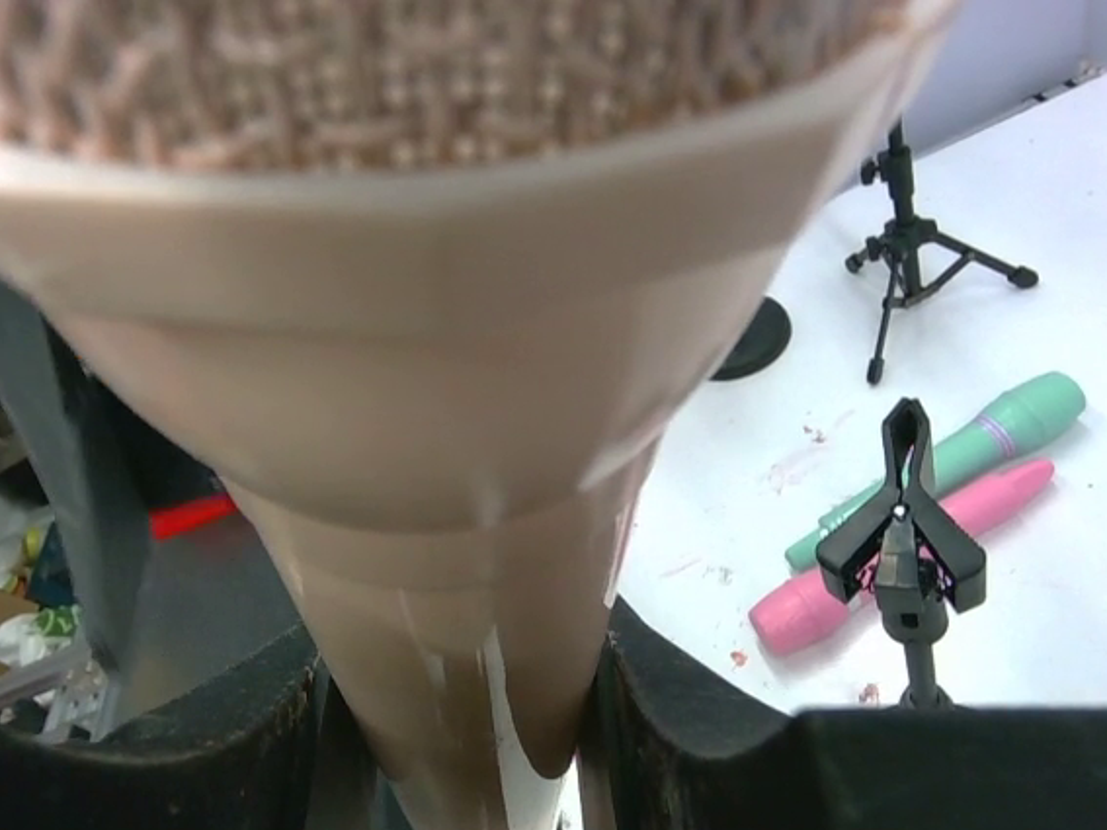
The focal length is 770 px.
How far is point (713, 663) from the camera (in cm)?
57.8
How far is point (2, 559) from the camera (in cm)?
242.7
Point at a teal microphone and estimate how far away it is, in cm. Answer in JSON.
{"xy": [1035, 411], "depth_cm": 54.4}
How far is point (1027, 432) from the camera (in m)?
0.546
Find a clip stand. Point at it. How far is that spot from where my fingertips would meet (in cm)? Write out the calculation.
Where the fingertips would meet: pixel (481, 574), depth: about 14.9 cm
Clip stand: pixel (901, 547), depth: about 25.9 cm
Forward = object depth - fingertip depth = 25.9 - 14.9 = 11.0 cm
Right of the fingertips: about 13.8 cm
Down from the fingertips: about 0.6 cm
Total distance = sqrt(forward^2 + right^2 + down^2) = sqrt(11.0^2 + 13.8^2 + 0.6^2) = 17.7 cm
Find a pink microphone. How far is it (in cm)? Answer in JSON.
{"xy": [795, 616], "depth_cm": 53.1}
